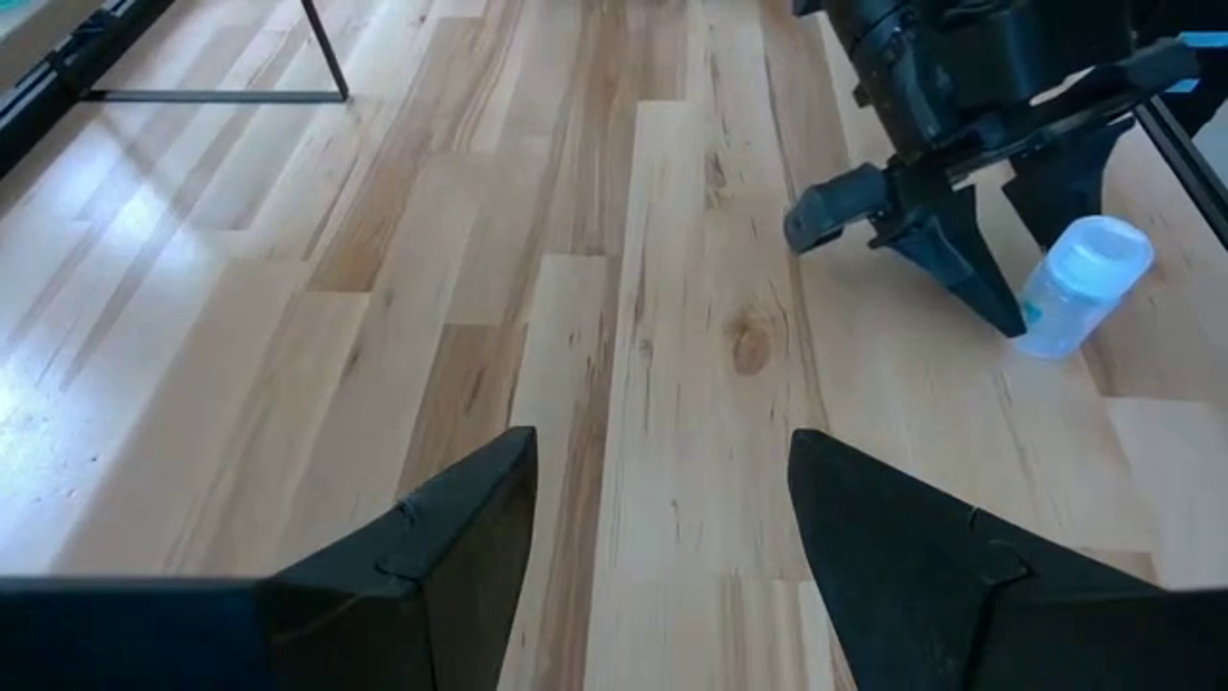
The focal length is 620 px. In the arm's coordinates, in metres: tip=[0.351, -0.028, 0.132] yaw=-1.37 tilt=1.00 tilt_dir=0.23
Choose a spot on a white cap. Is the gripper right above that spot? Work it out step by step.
White cap: pixel (1102, 256)
Where the gripper would land: (666, 642)
Gap right in the picture ≈ 0.176 m
Gap up in the picture ≈ 0.123 m
Picture right, in the arm's axes = (cos(yaw), sin(yaw)) = (cos(-1.37), sin(-1.37)) = (0.199, -0.980)
Picture up, in the arm's axes = (-sin(yaw), cos(yaw)) = (0.980, 0.199)
Move = gap right × picture right + gap up × picture up = 0.176 × (0.199, -0.980) + 0.123 × (0.980, 0.199) = (0.156, -0.148) m
Target = tip + move = (0.351, -0.028) + (0.156, -0.148) = (0.507, -0.176) m
Length of the move = √(0.156² + (-0.148)²) = 0.215 m
Lined up (within 0.02 m)? 0.215 ≥ 0.02, so no
